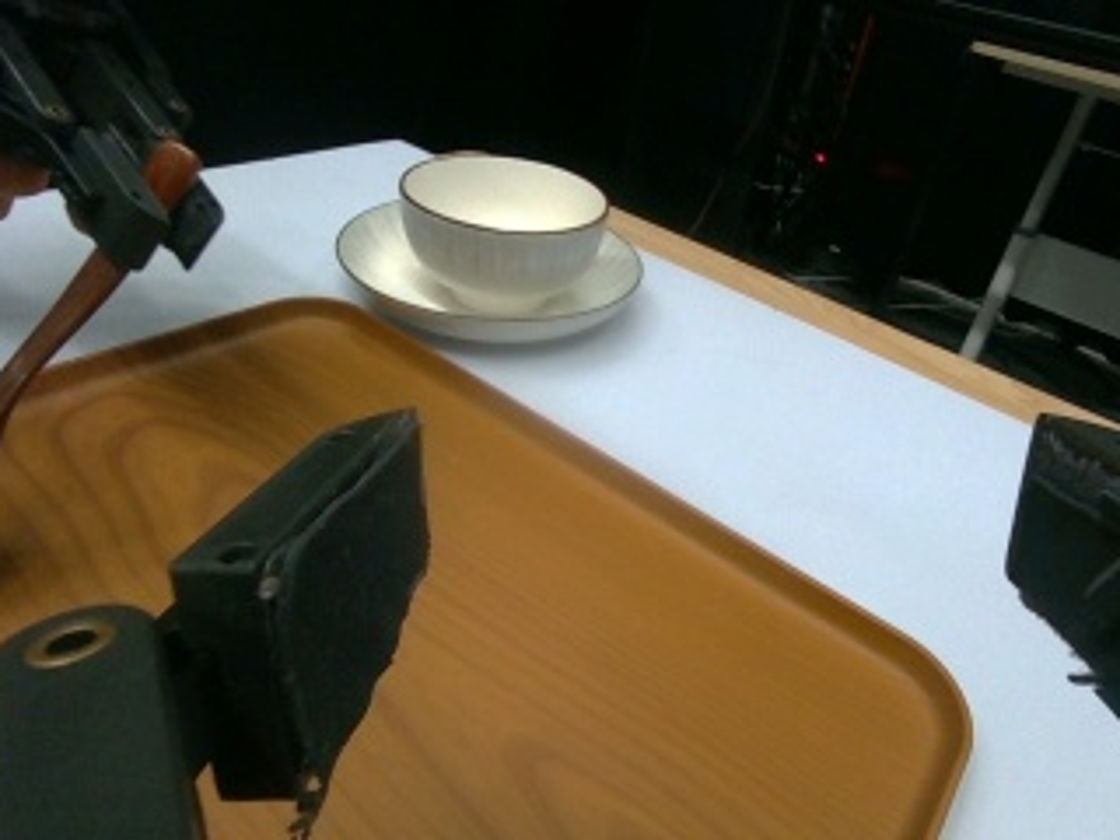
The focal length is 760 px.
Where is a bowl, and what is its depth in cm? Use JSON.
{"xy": [505, 201], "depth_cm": 46.7}
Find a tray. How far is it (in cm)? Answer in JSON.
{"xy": [642, 691], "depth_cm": 25.5}
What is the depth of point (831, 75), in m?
1.881
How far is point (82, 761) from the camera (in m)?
0.048
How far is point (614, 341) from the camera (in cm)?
45.5
